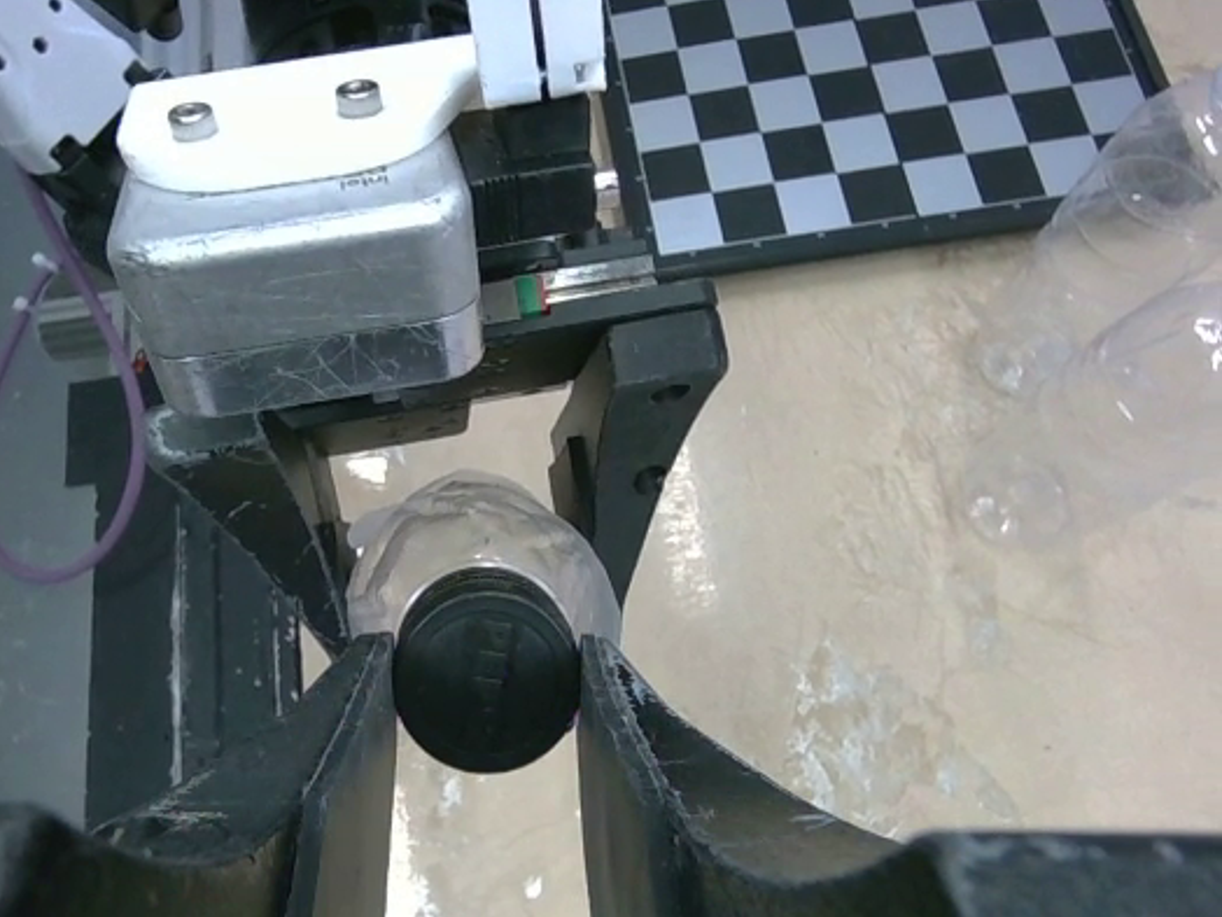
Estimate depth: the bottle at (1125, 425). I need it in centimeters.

33.3 centimeters

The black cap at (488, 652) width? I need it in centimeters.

2.8 centimeters

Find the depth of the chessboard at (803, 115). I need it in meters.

0.527 meters

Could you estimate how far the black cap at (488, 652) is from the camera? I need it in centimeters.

13.9 centimeters

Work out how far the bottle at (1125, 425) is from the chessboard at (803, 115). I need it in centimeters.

28.7 centimeters

